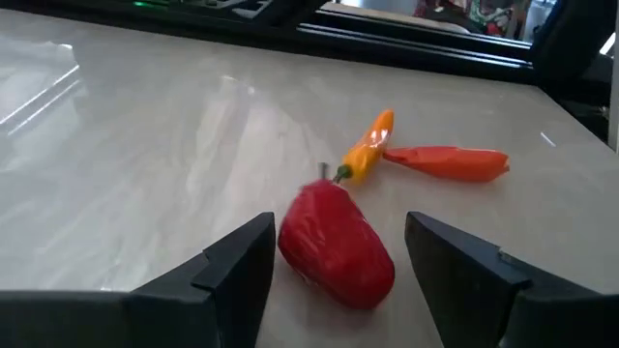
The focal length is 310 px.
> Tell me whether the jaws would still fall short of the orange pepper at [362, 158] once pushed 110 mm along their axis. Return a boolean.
False
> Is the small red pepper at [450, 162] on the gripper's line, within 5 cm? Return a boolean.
False
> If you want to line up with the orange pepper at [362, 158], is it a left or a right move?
Right.
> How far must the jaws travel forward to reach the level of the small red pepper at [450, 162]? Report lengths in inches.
3.0 in.
